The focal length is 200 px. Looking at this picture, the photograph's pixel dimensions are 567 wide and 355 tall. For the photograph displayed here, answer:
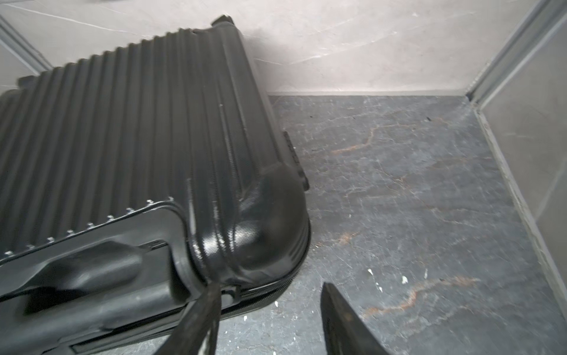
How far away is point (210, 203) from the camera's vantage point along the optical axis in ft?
0.537

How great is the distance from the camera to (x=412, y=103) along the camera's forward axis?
0.458 m

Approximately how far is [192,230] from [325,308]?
4.52 inches

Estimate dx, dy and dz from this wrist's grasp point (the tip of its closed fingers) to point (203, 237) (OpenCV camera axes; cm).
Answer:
(-5.6, -0.7, 5.9)

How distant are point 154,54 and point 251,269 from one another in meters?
0.300

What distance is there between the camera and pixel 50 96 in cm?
26.9

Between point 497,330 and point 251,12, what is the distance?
0.626 meters

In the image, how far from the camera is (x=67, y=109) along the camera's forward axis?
250 millimetres

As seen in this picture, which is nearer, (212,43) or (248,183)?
(248,183)

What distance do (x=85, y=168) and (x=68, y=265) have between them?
84 millimetres

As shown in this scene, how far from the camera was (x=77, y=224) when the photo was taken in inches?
6.74

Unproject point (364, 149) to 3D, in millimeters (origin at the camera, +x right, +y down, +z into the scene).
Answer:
(189, -55, 416)

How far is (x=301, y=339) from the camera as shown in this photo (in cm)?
28.0

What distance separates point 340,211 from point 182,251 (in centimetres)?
27.8

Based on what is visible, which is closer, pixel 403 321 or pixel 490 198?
pixel 403 321

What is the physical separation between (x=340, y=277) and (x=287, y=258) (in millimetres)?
189

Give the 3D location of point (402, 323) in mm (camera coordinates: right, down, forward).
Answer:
(178, 188, 275)

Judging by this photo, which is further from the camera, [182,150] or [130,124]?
[130,124]

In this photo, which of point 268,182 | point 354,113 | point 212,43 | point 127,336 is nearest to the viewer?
point 268,182

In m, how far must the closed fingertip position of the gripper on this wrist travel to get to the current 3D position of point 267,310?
0.248

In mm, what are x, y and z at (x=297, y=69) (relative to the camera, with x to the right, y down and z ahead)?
(55, -246, 487)

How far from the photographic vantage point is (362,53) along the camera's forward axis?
0.436m

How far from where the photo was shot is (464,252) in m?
0.306

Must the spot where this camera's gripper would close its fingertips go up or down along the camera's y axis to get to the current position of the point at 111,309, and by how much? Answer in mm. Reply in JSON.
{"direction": "down", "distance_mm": 47}

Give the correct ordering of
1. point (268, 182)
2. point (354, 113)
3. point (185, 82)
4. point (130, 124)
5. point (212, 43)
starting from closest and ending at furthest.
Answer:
point (268, 182) → point (130, 124) → point (185, 82) → point (212, 43) → point (354, 113)

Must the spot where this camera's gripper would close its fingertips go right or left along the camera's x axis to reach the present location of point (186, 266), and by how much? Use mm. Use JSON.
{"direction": "left", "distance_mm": 70}

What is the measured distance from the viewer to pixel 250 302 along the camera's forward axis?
207 millimetres
